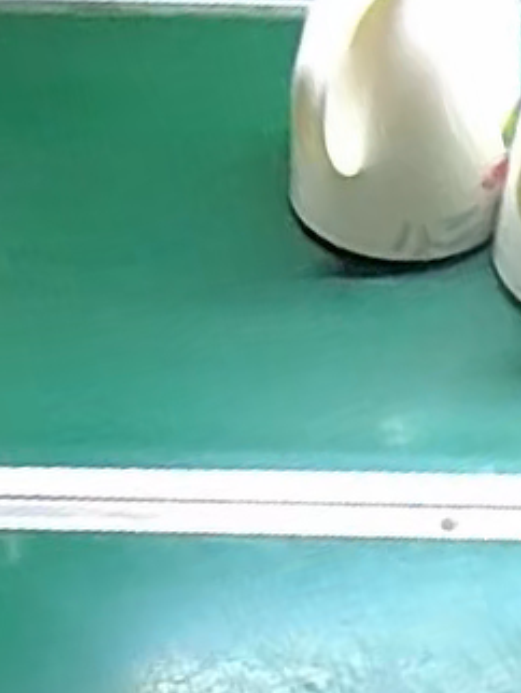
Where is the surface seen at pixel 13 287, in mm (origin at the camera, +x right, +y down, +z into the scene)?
(-166, -39, 901)

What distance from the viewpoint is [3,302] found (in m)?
0.898

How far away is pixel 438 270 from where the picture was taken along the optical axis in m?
0.888

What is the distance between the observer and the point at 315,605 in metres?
0.699

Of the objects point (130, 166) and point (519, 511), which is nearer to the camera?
point (519, 511)

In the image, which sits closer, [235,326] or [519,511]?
[519,511]

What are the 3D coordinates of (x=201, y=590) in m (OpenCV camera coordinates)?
(-0.032, 0.134, 0.710)

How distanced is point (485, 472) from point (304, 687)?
0.175 metres

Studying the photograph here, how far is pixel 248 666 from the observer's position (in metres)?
0.671

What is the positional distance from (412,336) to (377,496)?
0.129m

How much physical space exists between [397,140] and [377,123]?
0.020 metres

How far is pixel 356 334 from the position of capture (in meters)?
0.839

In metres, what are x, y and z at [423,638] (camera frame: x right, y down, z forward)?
(0.086, 0.155, 0.680)

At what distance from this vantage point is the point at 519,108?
0.824 m

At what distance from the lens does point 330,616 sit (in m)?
0.692

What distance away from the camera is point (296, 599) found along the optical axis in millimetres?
702

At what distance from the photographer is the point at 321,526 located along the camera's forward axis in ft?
2.427

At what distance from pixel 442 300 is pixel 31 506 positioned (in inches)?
11.86

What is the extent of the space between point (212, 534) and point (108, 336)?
18.6cm

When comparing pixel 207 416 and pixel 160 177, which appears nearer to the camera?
pixel 207 416

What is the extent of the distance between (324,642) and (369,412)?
6.51 inches

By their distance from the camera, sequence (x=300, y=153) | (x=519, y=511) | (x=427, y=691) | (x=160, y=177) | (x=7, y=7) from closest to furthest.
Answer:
(x=427, y=691)
(x=519, y=511)
(x=300, y=153)
(x=160, y=177)
(x=7, y=7)

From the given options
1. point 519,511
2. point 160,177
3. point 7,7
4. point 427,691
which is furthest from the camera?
point 7,7
